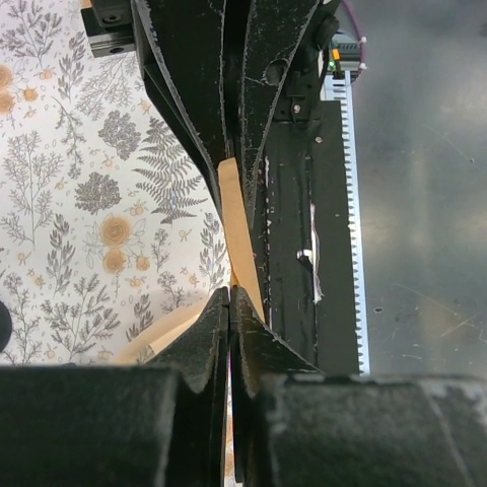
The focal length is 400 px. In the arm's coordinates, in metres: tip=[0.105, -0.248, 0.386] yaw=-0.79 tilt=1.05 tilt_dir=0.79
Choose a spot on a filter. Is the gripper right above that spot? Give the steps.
Filter: pixel (239, 235)
Going straight down, the gripper lands at: (234, 313)
Error right in the image ~ 0.004 m
Error up in the image ~ 0.023 m
Image right, in the arm's axes = (cos(yaw), sin(yaw)) = (cos(-0.79), sin(-0.79)) = (0.704, -0.710)
Image up, in the arm's axes = (-sin(yaw), cos(yaw)) = (0.710, 0.704)
Move = error right * image right + error up * image up = 0.004 * (0.704, -0.710) + 0.023 * (0.710, 0.704) = (0.019, 0.013) m
Goal = tip + move = (0.105, -0.248) + (0.019, 0.013) = (0.124, -0.235) m
Length of the move = sqrt(0.019**2 + 0.013**2) = 0.023 m
Lined up (within 0.02 m)? 0.023 >= 0.02, so no
